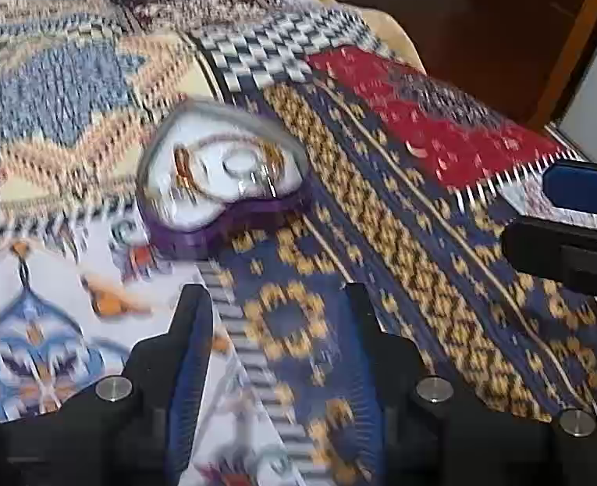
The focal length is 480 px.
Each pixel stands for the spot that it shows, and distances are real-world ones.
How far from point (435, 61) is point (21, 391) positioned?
169.3 centimetres

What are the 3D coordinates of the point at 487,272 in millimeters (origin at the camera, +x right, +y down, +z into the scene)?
(108, 19, 260)

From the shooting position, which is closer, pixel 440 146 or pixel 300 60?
pixel 440 146

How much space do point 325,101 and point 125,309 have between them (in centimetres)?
20.8

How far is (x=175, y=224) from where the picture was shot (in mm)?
246

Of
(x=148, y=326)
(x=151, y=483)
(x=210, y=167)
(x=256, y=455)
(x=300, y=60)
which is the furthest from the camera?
(x=300, y=60)

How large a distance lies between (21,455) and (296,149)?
9.32 inches

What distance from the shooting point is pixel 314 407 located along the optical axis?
0.717 feet

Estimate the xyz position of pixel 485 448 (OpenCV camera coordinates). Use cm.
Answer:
(2.9, 3.3, 6.7)

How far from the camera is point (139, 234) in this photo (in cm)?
27.1

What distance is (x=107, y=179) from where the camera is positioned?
283 millimetres

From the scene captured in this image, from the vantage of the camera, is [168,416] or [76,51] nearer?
[168,416]

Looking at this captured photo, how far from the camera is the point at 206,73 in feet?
1.136

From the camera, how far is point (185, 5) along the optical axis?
0.594 metres

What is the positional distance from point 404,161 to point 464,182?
43mm

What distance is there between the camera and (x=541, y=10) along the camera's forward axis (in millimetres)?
1591

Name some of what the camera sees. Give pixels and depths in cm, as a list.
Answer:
- heart-shaped jewelry box (225, 178): 27.1 cm
- patchwork quilt (26, 96): 30.5 cm

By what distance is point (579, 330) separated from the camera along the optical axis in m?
0.239
